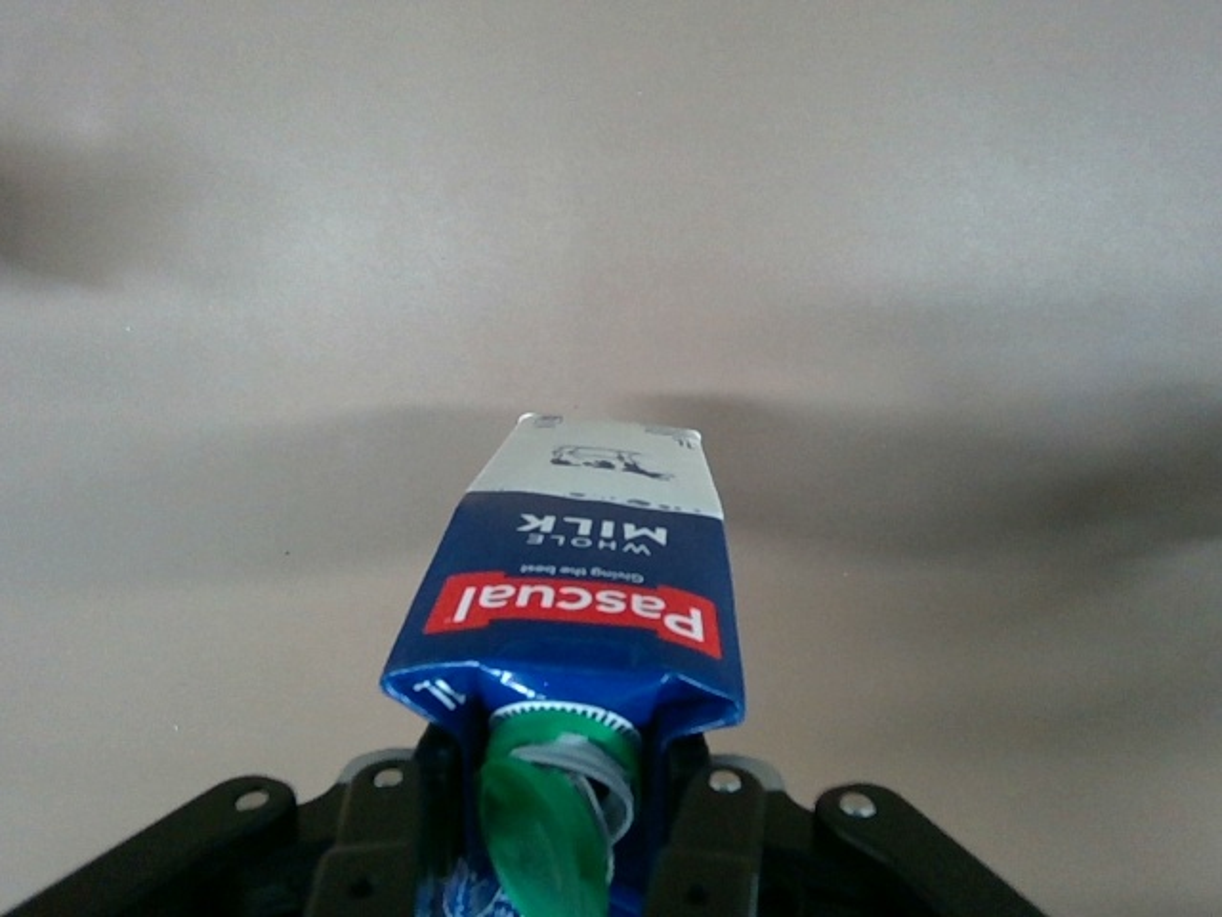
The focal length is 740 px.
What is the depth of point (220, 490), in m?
0.455
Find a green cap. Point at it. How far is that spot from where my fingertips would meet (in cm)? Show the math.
Where the fingertips would meet: pixel (570, 746), depth ≈ 16.4 cm
Green cap: pixel (545, 835), depth ≈ 11.8 cm
Ahead = object depth − fingertip depth = 11.8 − 16.4 = -4.6 cm
Right of the fingertips ≈ -0.1 cm
Down from the fingertips ≈ -0.3 cm
Distance = √(ahead² + right² + down²) = √((-4.6)² + (-0.1)² + (-0.3)²) = 4.6 cm
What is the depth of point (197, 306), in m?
0.429
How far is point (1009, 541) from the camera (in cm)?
46.1
